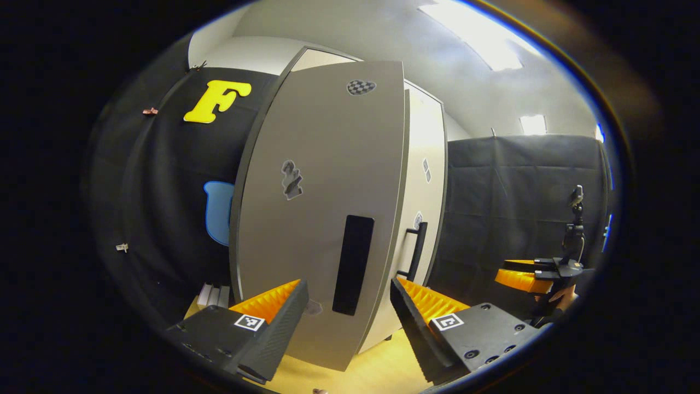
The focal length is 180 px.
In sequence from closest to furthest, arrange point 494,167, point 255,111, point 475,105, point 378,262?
1. point 378,262
2. point 255,111
3. point 494,167
4. point 475,105

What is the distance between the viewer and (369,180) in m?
0.220

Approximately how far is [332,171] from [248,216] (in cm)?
17.6

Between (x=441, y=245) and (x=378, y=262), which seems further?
(x=441, y=245)

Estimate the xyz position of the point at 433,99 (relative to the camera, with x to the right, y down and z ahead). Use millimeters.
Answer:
(321, -435, 501)

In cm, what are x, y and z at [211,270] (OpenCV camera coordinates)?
(-68.3, 39.3, 60.3)

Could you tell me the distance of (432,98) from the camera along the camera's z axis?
499 millimetres

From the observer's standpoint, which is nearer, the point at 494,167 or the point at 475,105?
the point at 494,167

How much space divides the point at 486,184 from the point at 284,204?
48.73 inches

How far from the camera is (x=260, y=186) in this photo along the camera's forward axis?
0.269 meters

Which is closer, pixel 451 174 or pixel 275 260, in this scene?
pixel 275 260

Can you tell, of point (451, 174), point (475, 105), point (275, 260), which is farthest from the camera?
point (475, 105)

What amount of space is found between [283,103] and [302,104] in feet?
0.175

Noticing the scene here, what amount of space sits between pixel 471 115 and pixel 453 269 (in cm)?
279.7

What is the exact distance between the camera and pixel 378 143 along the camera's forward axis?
21.9 centimetres

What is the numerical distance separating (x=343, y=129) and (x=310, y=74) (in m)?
0.206

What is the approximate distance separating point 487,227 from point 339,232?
112.2 cm

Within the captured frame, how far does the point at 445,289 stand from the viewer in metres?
0.960

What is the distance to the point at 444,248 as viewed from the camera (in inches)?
42.61

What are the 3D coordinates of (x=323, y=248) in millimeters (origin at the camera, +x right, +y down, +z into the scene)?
(-35, 75, 228)

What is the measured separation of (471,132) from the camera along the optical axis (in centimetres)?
255.7

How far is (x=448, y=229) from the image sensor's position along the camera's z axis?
1096mm

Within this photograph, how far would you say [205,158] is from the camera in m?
0.583
